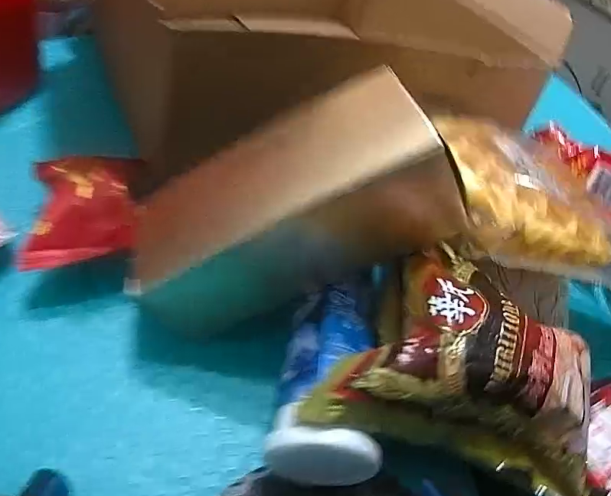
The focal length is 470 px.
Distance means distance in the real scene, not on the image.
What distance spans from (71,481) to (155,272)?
7.0cm

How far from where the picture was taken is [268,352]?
163 mm

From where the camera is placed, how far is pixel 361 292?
0.149 metres

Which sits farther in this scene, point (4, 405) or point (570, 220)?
point (570, 220)

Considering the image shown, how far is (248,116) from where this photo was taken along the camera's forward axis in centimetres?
19.0

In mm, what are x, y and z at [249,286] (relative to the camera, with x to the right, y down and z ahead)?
(-17, 12, 145)

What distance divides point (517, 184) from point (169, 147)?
0.134 meters

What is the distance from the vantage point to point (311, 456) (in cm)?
11.6

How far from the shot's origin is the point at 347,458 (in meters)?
0.116

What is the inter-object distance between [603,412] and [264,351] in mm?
141

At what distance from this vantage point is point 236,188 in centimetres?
14.1

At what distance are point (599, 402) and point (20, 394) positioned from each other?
8.76 inches

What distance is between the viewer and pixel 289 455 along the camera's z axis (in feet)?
0.383

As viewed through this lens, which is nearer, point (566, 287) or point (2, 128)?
point (566, 287)

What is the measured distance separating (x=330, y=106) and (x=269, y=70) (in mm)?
47

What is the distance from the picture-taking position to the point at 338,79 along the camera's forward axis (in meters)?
0.190

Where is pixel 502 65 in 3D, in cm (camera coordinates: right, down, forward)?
(10.3, -9.8, 21.7)

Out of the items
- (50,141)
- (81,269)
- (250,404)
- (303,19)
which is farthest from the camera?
(303,19)

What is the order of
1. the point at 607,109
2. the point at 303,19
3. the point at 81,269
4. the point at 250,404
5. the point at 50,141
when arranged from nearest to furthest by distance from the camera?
the point at 250,404 → the point at 81,269 → the point at 50,141 → the point at 303,19 → the point at 607,109

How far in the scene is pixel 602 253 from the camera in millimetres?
156

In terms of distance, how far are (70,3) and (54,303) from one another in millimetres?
304

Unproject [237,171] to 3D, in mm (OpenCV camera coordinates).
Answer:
(-21, -25, 146)

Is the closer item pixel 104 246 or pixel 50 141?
pixel 104 246
